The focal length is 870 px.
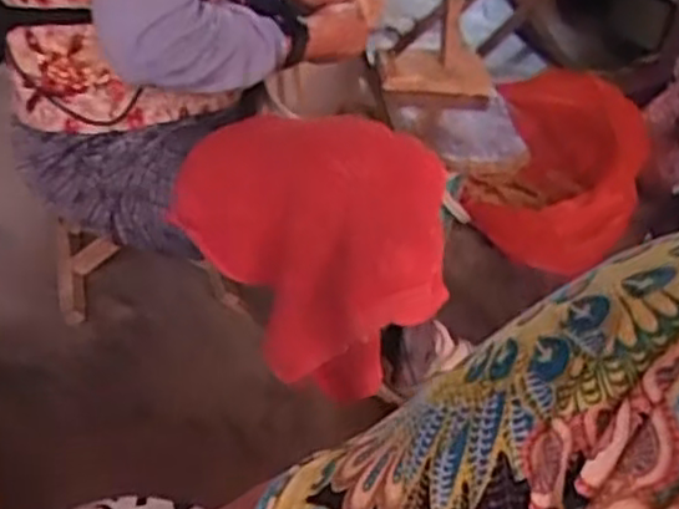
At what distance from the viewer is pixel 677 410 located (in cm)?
21.1

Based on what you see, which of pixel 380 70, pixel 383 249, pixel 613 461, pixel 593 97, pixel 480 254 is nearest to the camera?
pixel 613 461

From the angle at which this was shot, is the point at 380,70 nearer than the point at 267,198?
No

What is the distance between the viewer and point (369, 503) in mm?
296

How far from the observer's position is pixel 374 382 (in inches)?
34.00

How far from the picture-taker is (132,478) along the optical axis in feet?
3.540

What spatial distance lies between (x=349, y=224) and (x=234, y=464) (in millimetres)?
461

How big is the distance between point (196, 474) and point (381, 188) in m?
0.495

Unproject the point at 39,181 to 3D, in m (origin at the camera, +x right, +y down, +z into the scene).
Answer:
(-0.354, -0.086, 1.005)

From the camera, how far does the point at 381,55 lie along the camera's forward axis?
3.962 ft

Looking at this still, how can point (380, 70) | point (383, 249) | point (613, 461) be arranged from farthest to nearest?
point (380, 70)
point (383, 249)
point (613, 461)

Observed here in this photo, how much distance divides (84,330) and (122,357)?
0.266 feet

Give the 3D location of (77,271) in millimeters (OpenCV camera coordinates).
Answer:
(-381, 26, 1250)

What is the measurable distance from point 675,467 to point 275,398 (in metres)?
0.936

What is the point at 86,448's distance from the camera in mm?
1048

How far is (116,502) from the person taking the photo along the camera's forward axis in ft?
1.442

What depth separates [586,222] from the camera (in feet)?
4.402

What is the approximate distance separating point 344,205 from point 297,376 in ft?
0.686

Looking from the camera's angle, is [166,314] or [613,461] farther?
[166,314]

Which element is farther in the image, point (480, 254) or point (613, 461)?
point (480, 254)

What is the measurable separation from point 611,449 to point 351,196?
595mm

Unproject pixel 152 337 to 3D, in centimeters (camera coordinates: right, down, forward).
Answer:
(-25.9, 11.6, 119.6)

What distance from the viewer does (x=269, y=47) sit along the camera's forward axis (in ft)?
2.942
